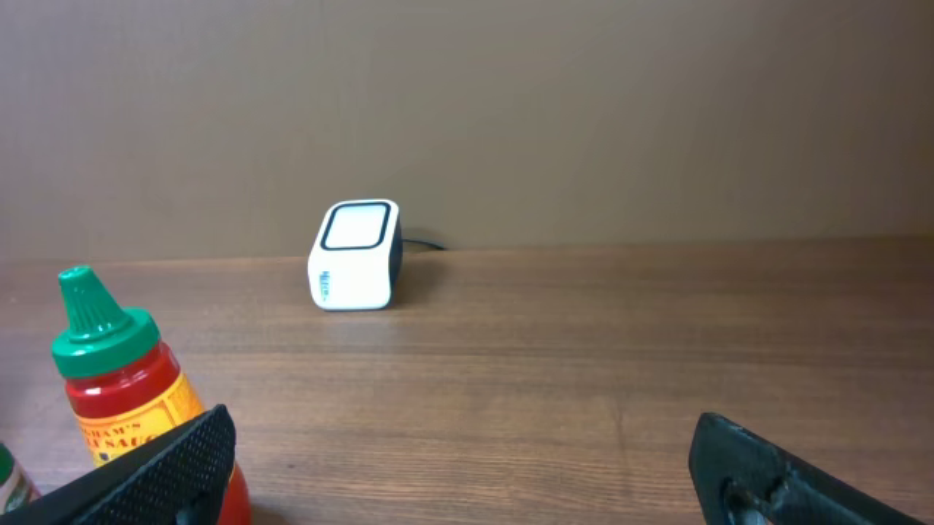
What is the remaining forward travel for the fingers to reach the bottle at column 127, row 388 in mm? Answer in JSON. Answer: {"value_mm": 94}
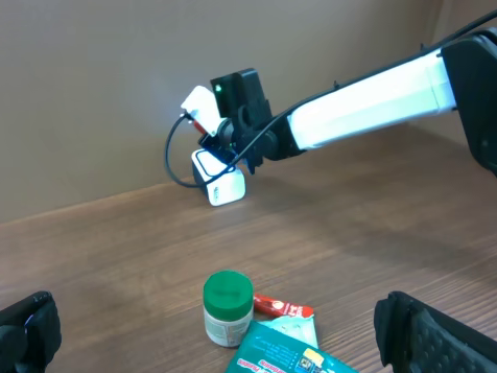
What is the remaining forward travel for the fingers to reach the bottle at column 227, row 288 in mm? Answer in JSON. Answer: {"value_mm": 264}
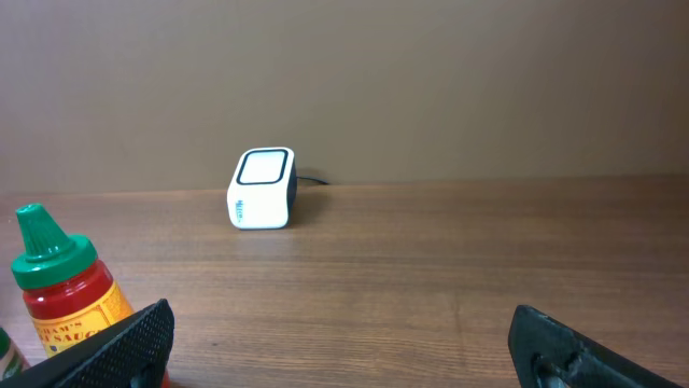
What is the remaining forward travel for the fingers to reach the bottle at column 75, row 301 in mm? Answer in JSON. Answer: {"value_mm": 86}
